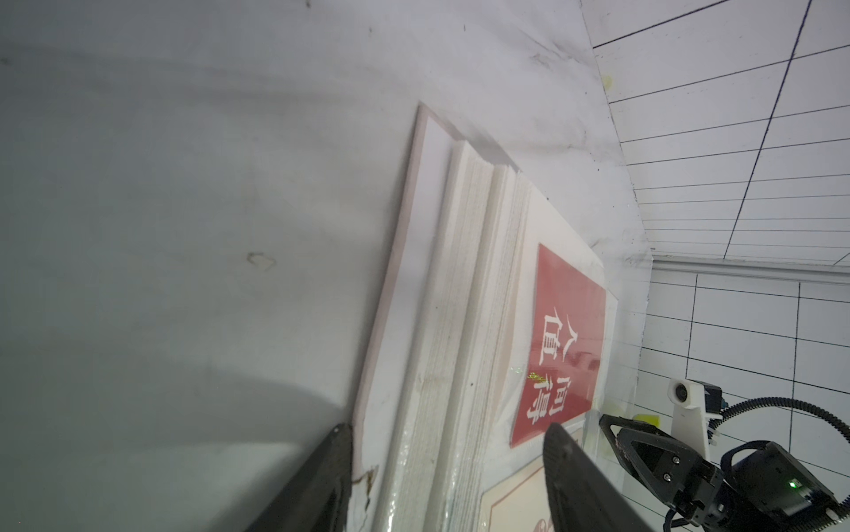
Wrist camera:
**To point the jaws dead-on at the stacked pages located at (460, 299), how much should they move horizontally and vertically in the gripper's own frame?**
right: 10 mm; up: 16 mm

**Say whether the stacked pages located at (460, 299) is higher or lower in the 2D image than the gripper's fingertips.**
higher

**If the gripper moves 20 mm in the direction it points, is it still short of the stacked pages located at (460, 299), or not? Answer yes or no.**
yes

